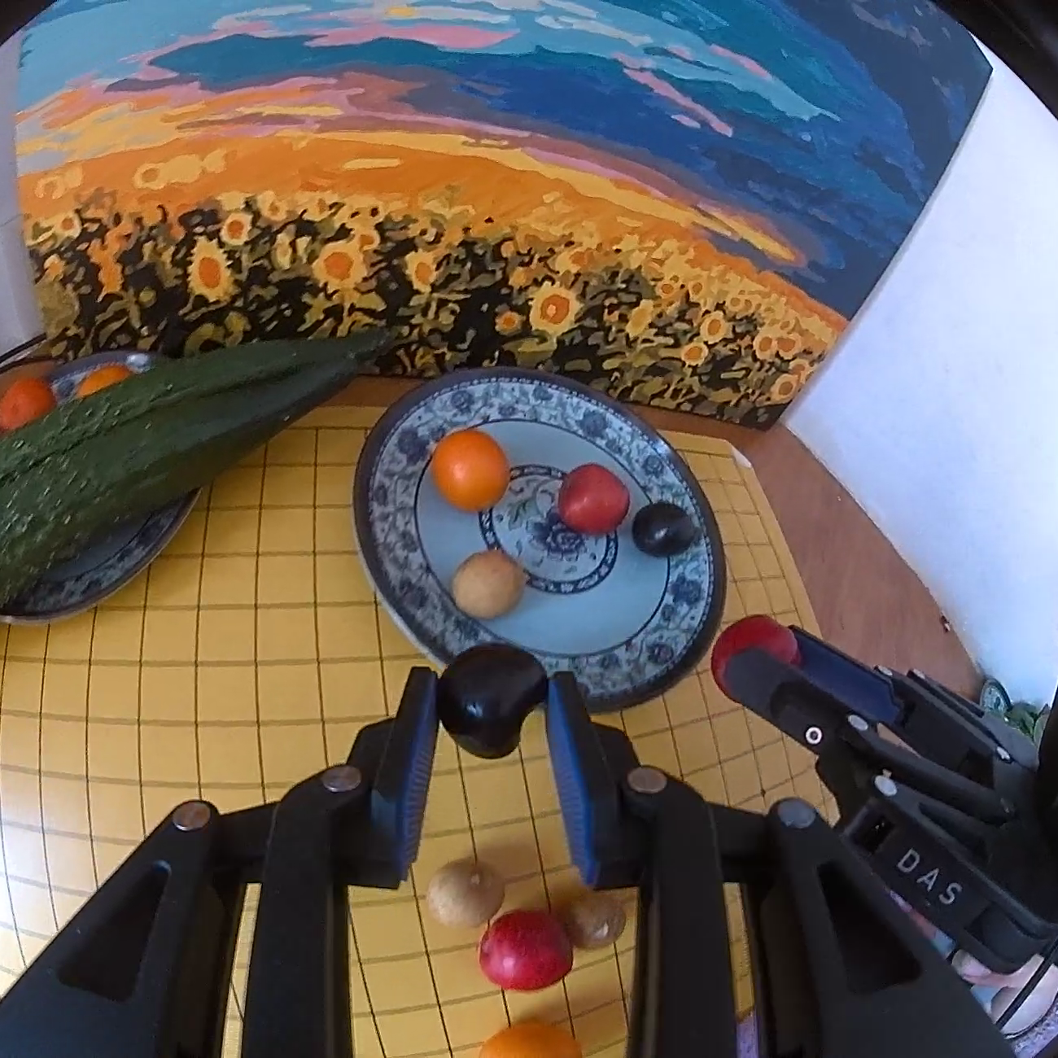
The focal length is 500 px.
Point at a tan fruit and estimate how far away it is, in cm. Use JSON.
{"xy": [488, 580], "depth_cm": 17.9}
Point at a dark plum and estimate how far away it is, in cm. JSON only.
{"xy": [492, 705], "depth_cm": 11.0}
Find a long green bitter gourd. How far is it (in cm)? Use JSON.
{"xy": [102, 465], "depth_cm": 13.0}
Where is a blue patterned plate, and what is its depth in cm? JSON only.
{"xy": [395, 456], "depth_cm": 21.2}
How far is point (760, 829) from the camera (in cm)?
6.6
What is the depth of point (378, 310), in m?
0.220
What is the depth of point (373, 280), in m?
0.205
